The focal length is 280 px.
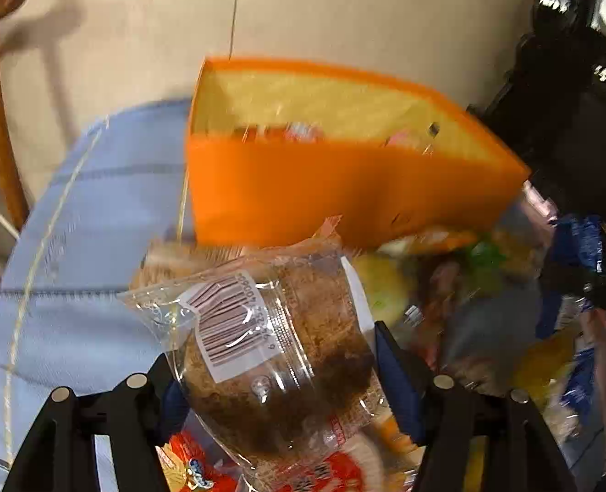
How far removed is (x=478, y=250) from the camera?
0.806 feet

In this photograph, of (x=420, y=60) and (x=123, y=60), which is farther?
(x=420, y=60)

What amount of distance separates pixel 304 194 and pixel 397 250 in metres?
0.104

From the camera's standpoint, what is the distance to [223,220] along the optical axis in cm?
16.2

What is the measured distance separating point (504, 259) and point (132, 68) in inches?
20.17

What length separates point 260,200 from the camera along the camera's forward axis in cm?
15.6

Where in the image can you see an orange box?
[339,187]

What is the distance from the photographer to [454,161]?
0.175 meters

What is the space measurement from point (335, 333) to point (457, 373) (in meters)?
0.144

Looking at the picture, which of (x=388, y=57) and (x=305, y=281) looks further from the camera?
(x=388, y=57)

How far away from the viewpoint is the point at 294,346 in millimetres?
91

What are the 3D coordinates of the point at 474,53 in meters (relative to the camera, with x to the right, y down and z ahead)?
(0.284, -0.318, 0.318)

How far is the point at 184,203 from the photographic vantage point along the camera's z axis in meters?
0.241

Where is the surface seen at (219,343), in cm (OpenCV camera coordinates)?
(-2.7, 3.2, 8.5)

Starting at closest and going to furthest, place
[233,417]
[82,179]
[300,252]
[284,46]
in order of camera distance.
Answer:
[233,417] < [300,252] < [82,179] < [284,46]

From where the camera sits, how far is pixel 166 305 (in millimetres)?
88

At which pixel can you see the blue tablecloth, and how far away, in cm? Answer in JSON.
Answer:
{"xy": [78, 237], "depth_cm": 19.3}

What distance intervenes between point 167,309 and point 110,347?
0.112m

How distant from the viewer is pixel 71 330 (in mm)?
145
